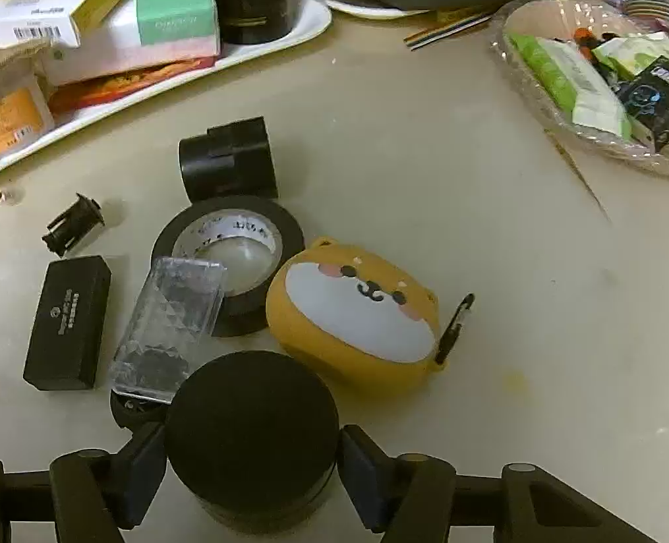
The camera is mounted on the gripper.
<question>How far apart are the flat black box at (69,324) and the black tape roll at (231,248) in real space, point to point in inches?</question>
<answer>3.4</answer>
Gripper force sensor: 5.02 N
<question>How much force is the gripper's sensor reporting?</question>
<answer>The gripper's force sensor reports 5.02 N.</answer>
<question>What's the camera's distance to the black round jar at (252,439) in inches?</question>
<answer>4.9</answer>
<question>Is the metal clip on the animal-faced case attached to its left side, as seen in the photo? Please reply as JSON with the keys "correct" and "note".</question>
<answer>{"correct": false, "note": "The clip is on the right side of the case as seen in the photo."}</answer>
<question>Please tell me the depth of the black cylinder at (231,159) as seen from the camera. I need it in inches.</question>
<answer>9.3</answer>
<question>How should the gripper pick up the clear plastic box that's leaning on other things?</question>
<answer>Grip it gently by its sides and lift it slowly, so that it doesn't crack or knock the things it rests on.</answer>
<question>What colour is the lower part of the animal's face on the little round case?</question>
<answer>White</answer>
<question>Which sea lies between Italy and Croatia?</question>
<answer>The Adriatic Sea lies between Italy and Croatia.</answer>
